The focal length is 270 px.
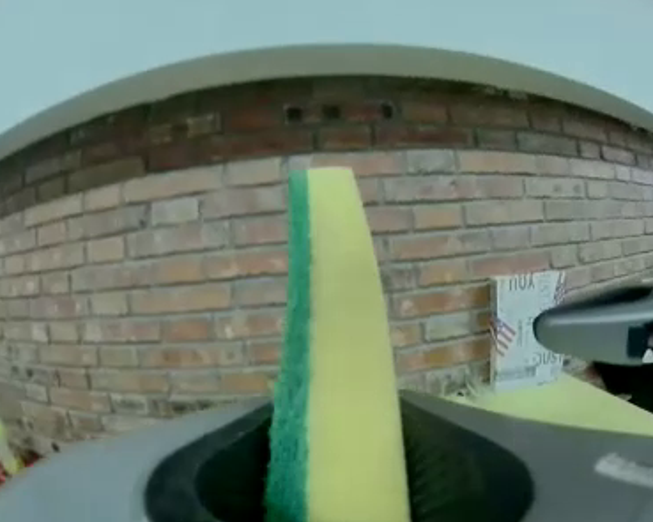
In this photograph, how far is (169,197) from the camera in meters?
0.50

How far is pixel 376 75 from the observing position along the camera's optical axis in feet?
1.68

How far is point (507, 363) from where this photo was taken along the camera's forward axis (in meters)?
0.50

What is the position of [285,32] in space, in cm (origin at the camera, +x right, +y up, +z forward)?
(-6.7, 38.0, 36.3)

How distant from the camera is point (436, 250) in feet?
1.76

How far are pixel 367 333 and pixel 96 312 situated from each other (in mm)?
676

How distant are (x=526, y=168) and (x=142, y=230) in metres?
0.89

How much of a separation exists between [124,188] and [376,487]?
663mm

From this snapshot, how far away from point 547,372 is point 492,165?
0.49m

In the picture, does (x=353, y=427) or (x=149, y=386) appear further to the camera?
(x=149, y=386)

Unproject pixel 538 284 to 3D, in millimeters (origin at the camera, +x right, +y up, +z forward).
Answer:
(459, -48, 489)

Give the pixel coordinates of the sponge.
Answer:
(335, 365)

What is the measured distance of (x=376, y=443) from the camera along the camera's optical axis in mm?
73

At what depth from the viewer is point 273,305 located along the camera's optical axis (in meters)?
0.52

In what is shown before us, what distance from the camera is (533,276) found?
49.2 centimetres

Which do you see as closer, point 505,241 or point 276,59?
point 276,59

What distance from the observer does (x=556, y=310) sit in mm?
162

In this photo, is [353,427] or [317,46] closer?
[353,427]
